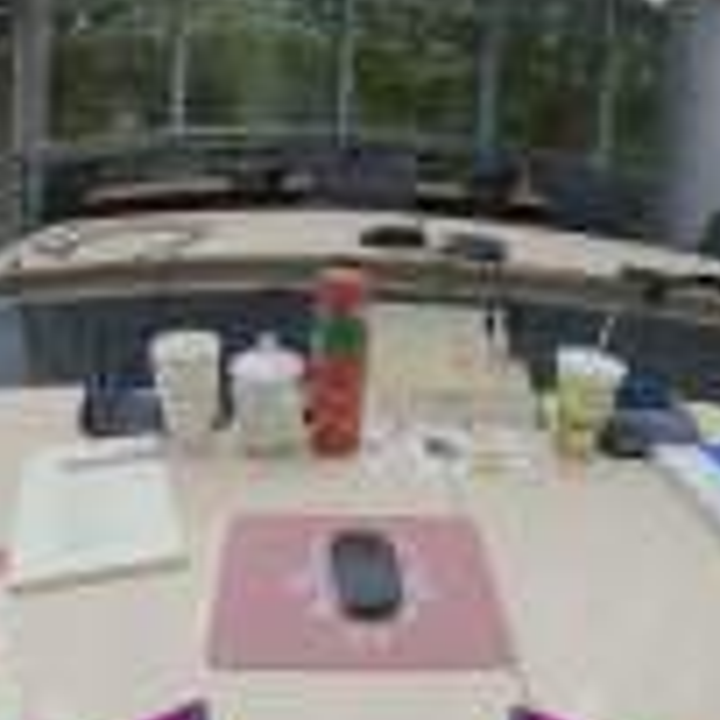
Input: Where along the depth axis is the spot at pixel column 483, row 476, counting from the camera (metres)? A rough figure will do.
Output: 0.73 metres
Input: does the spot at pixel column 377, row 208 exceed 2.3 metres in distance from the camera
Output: Yes
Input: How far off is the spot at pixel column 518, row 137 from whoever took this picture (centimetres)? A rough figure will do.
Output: 555 centimetres
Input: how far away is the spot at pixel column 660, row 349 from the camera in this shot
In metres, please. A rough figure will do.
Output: 3.29 metres
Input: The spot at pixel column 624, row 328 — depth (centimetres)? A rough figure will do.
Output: 323 centimetres
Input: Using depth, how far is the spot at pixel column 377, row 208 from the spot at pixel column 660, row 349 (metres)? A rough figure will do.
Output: 1.78 metres
